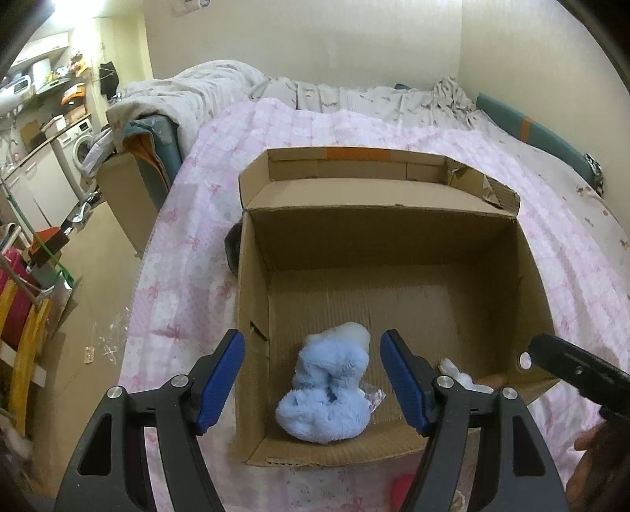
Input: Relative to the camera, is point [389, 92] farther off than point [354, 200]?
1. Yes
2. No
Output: 1.
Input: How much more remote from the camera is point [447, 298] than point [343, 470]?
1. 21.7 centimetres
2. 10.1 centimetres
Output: 2.
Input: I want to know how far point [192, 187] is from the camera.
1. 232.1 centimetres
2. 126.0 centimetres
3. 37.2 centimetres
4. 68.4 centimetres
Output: 3.
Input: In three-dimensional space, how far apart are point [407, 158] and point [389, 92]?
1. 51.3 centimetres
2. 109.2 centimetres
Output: 2.
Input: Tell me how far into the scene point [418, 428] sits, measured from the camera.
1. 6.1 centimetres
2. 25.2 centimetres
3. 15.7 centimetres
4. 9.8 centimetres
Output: 1.
